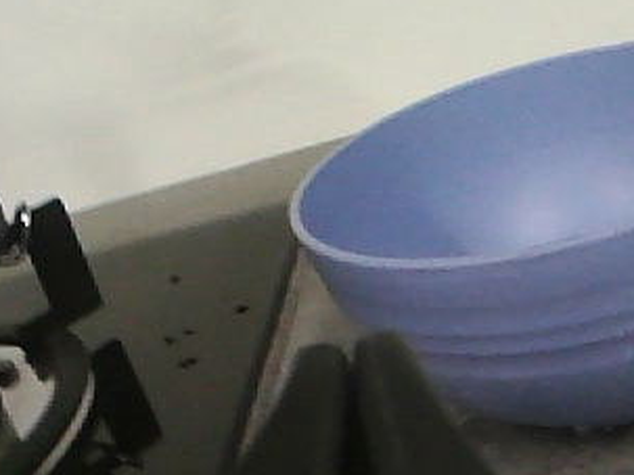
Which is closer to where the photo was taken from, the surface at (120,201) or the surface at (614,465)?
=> the surface at (614,465)
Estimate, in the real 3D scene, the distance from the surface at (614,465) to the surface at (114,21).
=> 42.6 centimeters
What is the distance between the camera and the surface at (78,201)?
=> 64.5 centimeters
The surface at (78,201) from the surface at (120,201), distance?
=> 3.4 centimeters
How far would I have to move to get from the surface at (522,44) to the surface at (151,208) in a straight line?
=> 23.3 centimeters
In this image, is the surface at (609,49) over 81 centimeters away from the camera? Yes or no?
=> no
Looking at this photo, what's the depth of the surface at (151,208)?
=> 59.2 centimeters
